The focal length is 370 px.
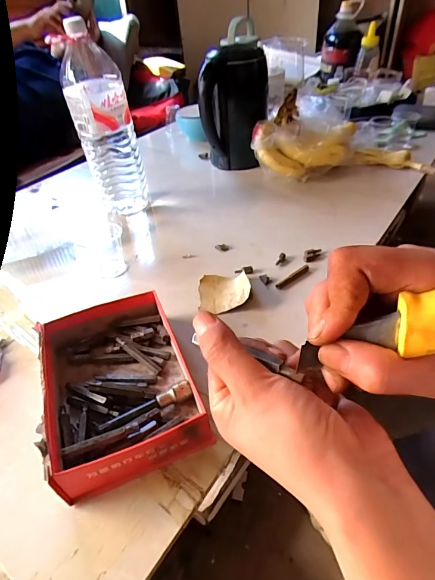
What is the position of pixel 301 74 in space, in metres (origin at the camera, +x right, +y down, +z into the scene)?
(0.287, -0.734, 1.258)

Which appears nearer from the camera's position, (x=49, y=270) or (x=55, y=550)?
(x=55, y=550)

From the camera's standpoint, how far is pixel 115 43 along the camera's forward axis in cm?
166.8

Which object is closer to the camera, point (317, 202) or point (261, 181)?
point (317, 202)

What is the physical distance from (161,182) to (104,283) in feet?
1.270

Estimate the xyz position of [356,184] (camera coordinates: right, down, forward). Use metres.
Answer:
(0.302, -0.230, 0.802)

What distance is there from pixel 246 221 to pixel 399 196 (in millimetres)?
317

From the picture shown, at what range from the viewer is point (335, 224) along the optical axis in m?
0.676

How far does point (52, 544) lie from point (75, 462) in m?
0.066

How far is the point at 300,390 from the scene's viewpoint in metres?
0.191

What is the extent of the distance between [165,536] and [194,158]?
899mm

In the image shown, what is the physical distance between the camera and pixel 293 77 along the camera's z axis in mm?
1239

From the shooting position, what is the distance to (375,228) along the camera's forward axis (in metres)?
0.657

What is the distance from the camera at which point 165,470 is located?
0.364 meters

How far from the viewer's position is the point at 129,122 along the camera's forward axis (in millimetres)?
670

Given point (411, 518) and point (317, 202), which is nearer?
point (411, 518)

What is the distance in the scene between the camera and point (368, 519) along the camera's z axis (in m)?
0.161

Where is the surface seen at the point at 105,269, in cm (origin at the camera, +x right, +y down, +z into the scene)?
(-18.8, -3.5, 62.1)

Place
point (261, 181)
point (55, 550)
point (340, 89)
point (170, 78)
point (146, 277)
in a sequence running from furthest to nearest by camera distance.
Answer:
1. point (170, 78)
2. point (340, 89)
3. point (261, 181)
4. point (146, 277)
5. point (55, 550)

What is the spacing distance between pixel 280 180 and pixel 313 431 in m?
0.726

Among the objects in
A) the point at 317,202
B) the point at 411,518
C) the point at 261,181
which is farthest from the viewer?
the point at 261,181

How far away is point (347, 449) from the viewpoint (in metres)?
0.177

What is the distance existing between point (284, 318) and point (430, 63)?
82.04 inches
